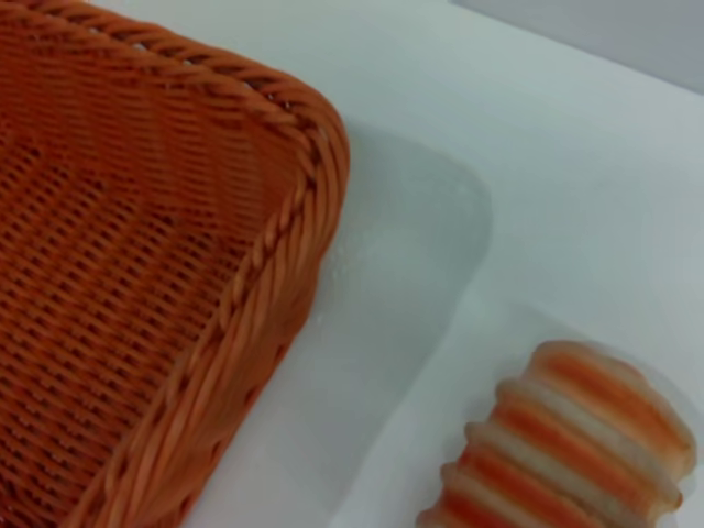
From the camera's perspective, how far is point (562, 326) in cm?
23.9

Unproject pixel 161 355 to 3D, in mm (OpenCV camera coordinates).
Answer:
(-78, 36, 263)

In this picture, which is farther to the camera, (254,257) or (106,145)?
(106,145)

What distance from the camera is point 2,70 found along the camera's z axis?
0.936 ft

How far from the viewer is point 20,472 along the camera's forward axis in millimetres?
258

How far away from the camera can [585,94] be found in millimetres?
273

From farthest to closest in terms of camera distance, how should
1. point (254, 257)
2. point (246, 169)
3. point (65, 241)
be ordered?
point (65, 241), point (246, 169), point (254, 257)

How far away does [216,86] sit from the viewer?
0.209 meters

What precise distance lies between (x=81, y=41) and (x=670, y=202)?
0.220 m

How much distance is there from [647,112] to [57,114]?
0.793 ft

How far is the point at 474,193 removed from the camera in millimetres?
268

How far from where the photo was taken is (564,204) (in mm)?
257

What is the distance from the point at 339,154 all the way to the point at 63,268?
166mm

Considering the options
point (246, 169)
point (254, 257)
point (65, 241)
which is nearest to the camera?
point (254, 257)

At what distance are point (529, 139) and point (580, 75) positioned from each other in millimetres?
35

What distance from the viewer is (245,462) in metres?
0.248

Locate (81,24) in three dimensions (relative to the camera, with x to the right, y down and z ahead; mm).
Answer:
(-99, -86, 240)

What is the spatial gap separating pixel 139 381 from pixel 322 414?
73mm

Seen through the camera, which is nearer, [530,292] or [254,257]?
[254,257]

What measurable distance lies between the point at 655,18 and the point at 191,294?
0.206 metres

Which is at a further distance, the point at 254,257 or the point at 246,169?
the point at 246,169

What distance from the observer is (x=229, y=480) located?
0.246 metres

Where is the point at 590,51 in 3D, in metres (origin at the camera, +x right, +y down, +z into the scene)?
(0.096, -0.089, 0.279)
